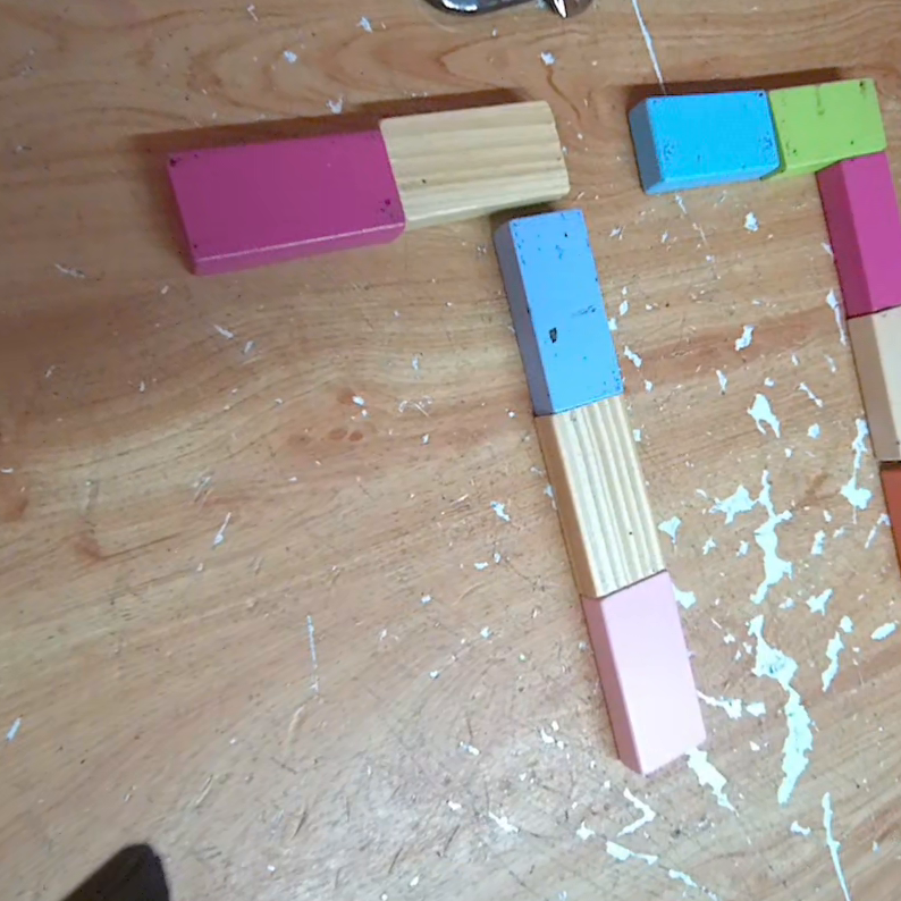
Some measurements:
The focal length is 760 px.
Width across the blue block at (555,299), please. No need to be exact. 32 millimeters.
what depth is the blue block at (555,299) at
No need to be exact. 251 millimeters.
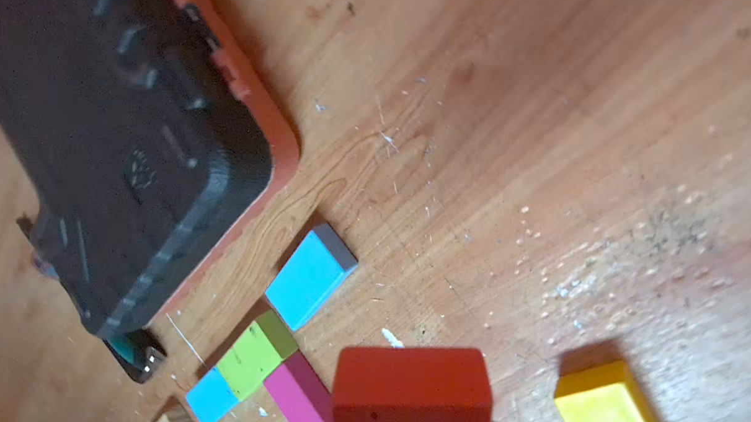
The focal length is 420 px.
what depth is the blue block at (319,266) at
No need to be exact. 224 millimeters.
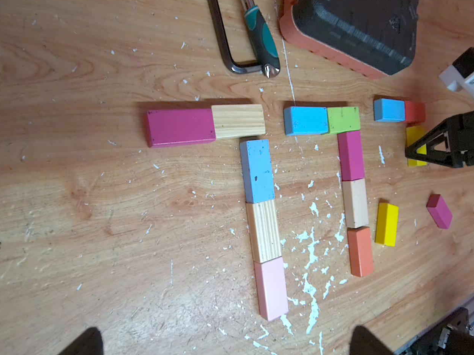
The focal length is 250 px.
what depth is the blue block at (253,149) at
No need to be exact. 260 millimeters.
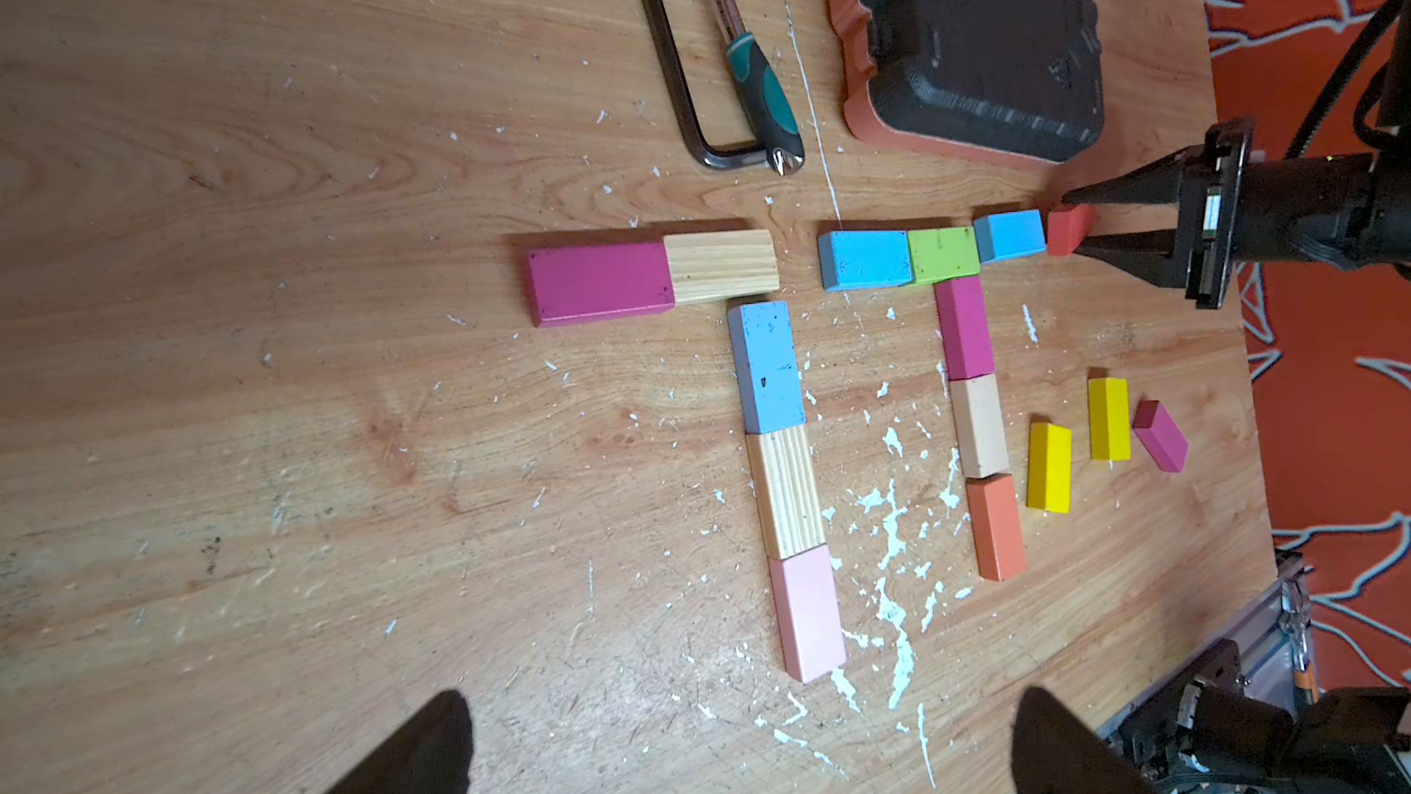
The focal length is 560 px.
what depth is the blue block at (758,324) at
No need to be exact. 276 millimeters.
